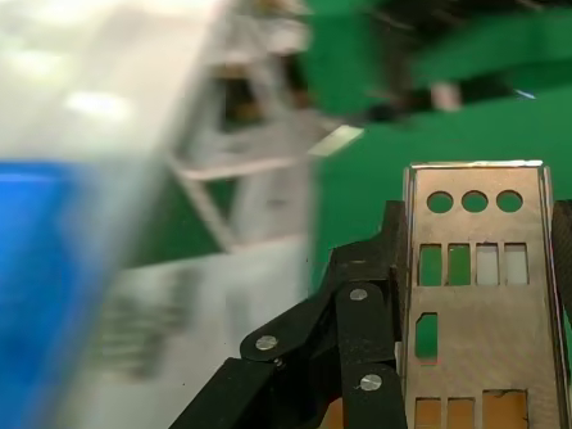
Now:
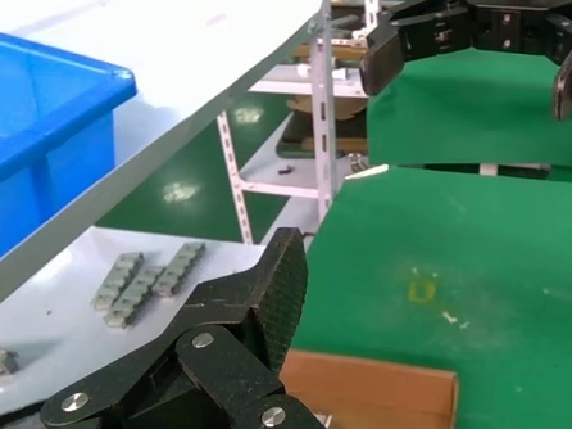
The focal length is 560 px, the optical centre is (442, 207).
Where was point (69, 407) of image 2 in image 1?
on the gripper
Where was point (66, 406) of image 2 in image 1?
on the gripper
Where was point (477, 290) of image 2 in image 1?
hidden
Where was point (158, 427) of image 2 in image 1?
on the gripper
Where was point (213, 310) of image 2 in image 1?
on the gripper
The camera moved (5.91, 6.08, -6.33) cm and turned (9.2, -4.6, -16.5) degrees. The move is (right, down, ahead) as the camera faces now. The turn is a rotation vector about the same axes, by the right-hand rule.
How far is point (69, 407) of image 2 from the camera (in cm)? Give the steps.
In image 1: it moves with the camera, so can't triangulate
Estimated depth ≈ 9.1 cm
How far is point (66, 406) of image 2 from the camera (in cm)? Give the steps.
In image 1: it moves with the camera, so can't triangulate
Estimated depth ≈ 9.1 cm
